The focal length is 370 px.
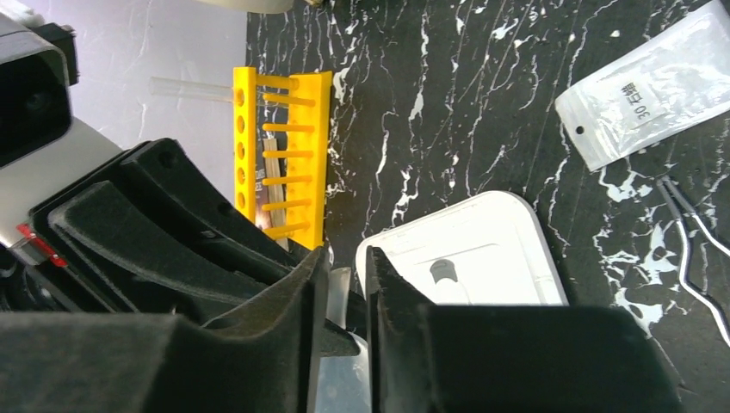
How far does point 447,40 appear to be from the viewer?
33.2 centimetres

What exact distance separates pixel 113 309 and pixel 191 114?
1.881 ft

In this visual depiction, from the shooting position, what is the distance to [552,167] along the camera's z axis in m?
0.279

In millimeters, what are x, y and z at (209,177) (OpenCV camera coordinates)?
(-293, -61, 698)

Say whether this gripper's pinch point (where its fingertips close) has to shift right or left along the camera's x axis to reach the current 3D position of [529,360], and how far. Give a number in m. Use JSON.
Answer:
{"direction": "right", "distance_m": 0.022}

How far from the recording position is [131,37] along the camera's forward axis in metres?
0.550

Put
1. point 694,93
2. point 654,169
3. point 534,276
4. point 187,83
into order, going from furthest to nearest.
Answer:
point 187,83 > point 534,276 > point 654,169 > point 694,93

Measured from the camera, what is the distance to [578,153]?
265mm

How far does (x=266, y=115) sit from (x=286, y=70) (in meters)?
0.080

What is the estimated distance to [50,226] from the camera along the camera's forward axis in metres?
0.129

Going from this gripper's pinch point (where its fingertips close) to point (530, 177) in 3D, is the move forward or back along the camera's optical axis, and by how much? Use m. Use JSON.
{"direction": "forward", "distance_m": 0.143}

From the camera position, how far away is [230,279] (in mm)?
148

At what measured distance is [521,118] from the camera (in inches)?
11.50

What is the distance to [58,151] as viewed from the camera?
149mm

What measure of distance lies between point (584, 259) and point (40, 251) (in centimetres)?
30.9

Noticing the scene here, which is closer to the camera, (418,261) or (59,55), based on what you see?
(59,55)

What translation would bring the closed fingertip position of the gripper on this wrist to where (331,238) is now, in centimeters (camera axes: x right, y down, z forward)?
(-3.7, 2.0, 34.7)

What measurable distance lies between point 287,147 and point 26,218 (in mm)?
432

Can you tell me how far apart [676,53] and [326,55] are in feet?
1.144

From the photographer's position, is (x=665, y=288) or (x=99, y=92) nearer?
(x=665, y=288)

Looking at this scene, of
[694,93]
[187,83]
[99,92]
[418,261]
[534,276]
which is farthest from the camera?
[187,83]

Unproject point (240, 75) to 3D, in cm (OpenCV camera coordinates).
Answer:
(-14.7, -15.9, 43.6)

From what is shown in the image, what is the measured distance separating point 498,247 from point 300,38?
374 mm

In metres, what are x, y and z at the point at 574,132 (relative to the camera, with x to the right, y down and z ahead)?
(0.148, -0.055, 0.262)

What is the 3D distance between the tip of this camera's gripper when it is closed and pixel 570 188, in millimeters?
202

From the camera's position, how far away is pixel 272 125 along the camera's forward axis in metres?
0.433

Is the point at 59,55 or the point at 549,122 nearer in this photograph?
the point at 59,55
